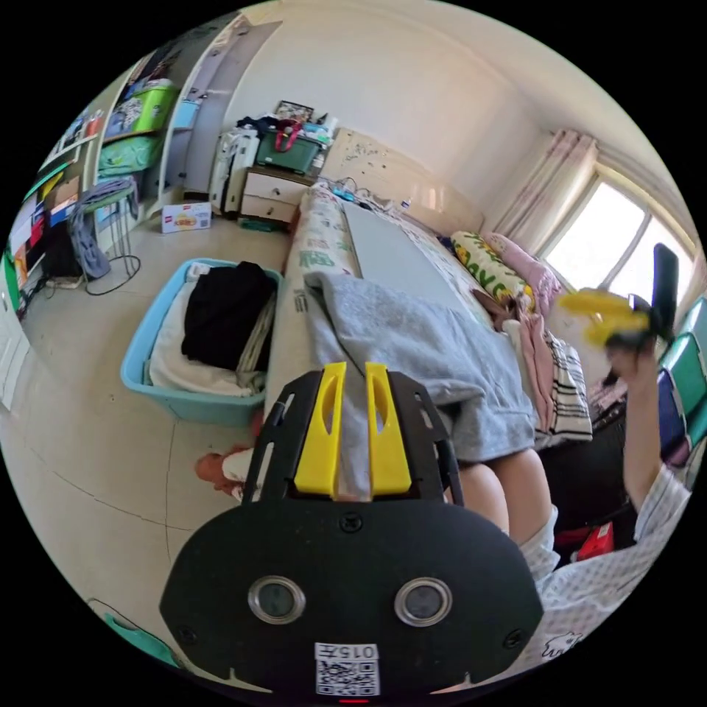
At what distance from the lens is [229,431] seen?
0.491 meters

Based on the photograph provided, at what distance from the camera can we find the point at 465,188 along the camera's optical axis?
1.684 metres

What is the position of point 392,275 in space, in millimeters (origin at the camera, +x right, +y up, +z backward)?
(102, 244, -572)

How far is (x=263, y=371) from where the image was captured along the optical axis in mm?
510

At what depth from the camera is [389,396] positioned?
9.5cm

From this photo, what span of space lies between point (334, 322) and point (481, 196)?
284.1 centimetres

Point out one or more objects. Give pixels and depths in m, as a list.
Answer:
- bed (318, 247): 0.559 m

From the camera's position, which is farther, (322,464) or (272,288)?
(272,288)

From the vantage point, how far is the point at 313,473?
2.49 inches

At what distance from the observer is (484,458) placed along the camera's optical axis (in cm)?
25.4

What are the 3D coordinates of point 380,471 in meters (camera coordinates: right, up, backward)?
(0.008, -0.039, -0.065)

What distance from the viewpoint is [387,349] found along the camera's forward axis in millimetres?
297

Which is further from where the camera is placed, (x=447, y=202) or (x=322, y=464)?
(x=447, y=202)

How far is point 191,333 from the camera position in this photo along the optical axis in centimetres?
40.8

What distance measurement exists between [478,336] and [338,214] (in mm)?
905

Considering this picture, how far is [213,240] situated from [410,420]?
1702 mm

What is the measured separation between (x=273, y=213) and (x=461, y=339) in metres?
1.719

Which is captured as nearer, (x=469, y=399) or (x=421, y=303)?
(x=469, y=399)
